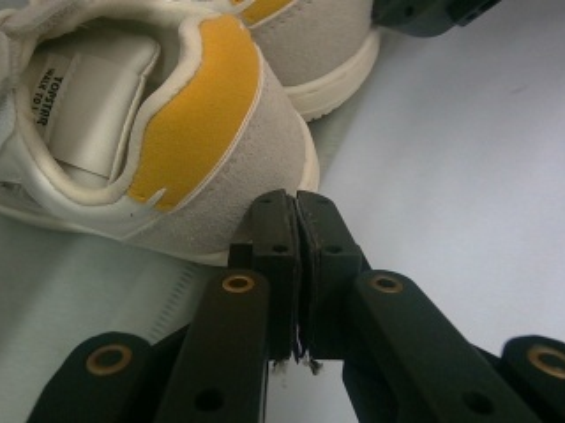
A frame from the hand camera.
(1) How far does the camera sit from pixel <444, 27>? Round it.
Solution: 0.13 meters
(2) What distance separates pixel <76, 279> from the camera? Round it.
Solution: 0.14 meters
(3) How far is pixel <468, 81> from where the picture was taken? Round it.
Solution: 0.16 meters
